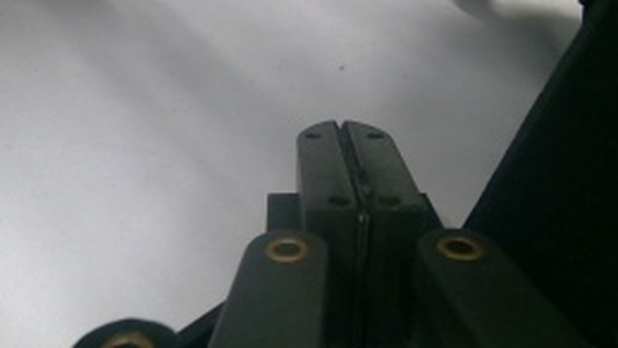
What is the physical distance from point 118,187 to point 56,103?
3.2 centimetres

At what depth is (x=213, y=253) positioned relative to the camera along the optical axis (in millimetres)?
115

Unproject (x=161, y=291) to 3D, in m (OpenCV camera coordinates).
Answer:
(-0.031, 0.025, 0.110)

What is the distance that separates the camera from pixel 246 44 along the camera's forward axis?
14.4 centimetres

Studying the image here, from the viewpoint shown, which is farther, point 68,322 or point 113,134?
point 113,134

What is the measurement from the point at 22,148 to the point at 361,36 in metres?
0.094

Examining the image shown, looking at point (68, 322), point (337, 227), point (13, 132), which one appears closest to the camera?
point (337, 227)

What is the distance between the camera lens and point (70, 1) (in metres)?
0.151

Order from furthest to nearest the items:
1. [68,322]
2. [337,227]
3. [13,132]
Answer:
[13,132] > [68,322] > [337,227]

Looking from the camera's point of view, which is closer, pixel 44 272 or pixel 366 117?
pixel 44 272

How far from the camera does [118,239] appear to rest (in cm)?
11.6

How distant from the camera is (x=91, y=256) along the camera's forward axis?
114mm

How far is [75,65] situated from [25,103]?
0.017 m

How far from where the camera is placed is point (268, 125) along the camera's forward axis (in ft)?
0.430

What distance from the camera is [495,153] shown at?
12.8 cm

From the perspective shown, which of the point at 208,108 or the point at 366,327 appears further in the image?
the point at 208,108

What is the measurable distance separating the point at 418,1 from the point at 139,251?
0.106 meters

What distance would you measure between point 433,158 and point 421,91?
0.067 ft

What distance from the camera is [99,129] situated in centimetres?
12.9

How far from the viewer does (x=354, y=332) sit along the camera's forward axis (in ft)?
0.250

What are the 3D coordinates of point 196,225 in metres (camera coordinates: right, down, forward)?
(-0.025, 0.011, 0.118)

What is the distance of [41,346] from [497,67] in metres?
0.128

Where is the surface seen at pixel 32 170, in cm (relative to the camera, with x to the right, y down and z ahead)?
(-6.7, -0.1, 12.4)
